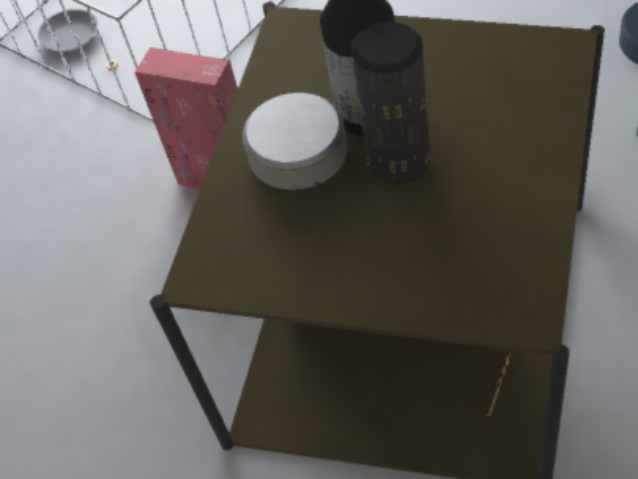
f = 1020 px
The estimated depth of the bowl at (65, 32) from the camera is 141.4 centimetres.
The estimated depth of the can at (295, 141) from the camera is 84.2 centimetres.
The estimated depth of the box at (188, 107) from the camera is 110.1 centimetres.
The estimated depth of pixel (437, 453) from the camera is 97.2 centimetres.
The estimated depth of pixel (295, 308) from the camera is 78.7 centimetres.
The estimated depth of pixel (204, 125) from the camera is 111.6 centimetres.
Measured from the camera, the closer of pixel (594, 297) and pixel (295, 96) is pixel (295, 96).
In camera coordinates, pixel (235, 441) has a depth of 101.0 centimetres.
